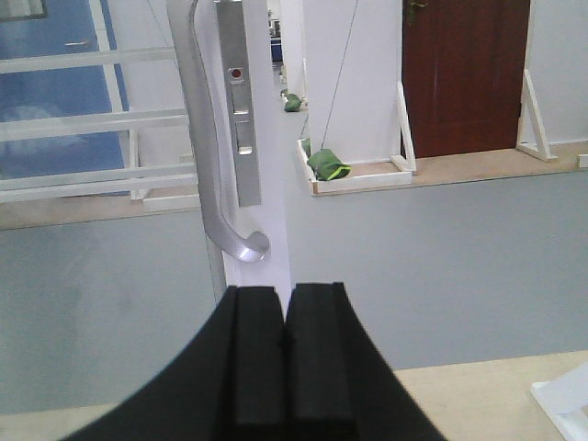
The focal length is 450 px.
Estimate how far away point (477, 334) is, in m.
1.54
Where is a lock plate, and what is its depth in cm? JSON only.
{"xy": [241, 101], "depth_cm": 48.6}
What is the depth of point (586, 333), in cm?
149.6
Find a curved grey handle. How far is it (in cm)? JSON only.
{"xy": [213, 138], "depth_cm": 45.5}
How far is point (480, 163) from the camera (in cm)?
320.8
